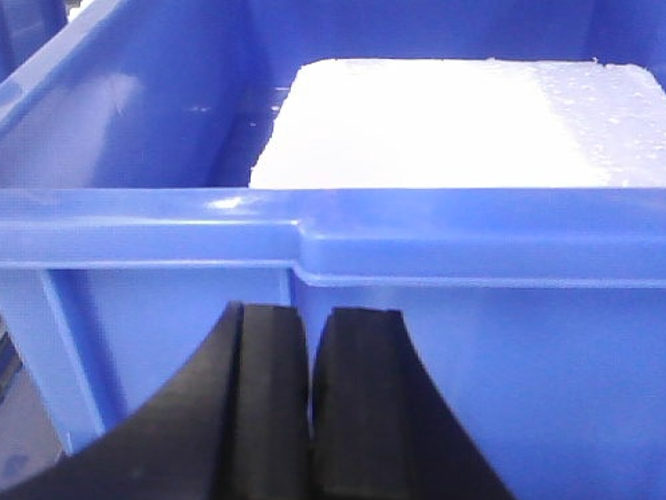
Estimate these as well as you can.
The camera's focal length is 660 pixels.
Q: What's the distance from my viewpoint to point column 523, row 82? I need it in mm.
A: 451 mm
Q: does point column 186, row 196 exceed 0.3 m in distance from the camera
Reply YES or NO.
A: NO
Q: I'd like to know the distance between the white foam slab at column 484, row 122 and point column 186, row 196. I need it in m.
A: 0.28 m
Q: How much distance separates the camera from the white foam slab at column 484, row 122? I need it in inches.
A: 16 in
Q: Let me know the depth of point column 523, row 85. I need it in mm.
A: 447 mm
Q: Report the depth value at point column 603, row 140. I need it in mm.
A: 383 mm
